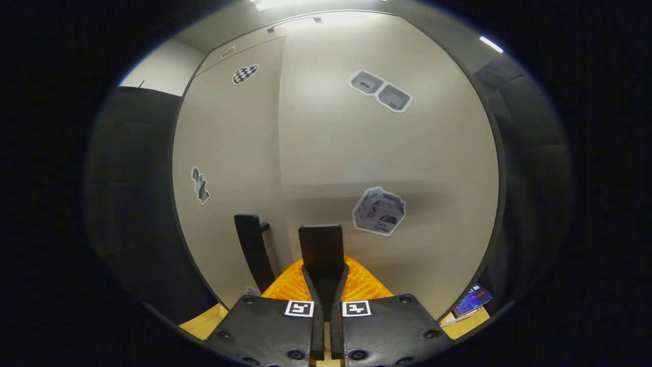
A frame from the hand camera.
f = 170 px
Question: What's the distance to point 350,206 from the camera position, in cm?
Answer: 13.4 cm.

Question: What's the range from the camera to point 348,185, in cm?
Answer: 13.3 cm.

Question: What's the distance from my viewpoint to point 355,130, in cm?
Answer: 12.8 cm.

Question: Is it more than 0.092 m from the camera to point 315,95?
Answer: Yes.

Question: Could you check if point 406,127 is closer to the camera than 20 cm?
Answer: Yes.

